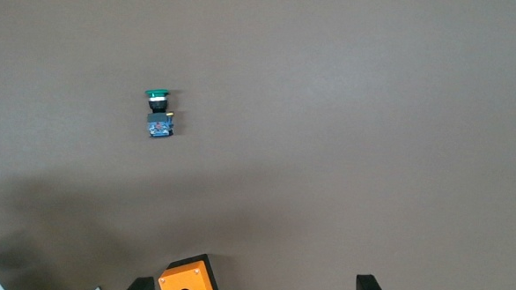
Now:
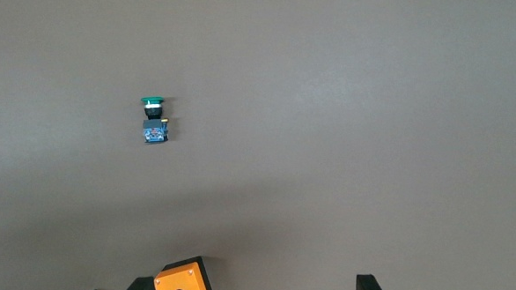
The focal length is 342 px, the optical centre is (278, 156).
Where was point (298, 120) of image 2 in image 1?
[308, 115]
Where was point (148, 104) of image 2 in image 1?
[152, 97]
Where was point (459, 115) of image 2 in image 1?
[476, 111]
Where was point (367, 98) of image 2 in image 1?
[381, 92]
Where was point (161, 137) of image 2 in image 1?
[166, 132]
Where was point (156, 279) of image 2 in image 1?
[161, 278]
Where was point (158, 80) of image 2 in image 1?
[162, 72]
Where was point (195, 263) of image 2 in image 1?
[201, 262]
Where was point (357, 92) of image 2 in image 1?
[370, 86]
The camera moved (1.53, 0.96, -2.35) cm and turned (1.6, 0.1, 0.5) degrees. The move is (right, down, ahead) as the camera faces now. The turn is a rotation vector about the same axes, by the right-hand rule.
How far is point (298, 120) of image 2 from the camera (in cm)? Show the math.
Match in image 1: (308, 115)
Lens distortion: small
Corrected for the turn = (308, 115) rotated by (-1.6, -0.1, -0.5) degrees = (307, 124)
Shift in x = 307 − 298 = 9 px, too small to triangulate
Depth by eye ≈ 61.8 cm
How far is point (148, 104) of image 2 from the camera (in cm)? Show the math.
Match in image 1: (152, 97)
Lens distortion: small
Corrected for the turn = (152, 97) rotated by (-1.6, -0.1, -0.5) degrees = (151, 108)
Shift in y = 108 − 104 = 4 px, too small to triangulate
Depth by eye ≈ 58.5 cm
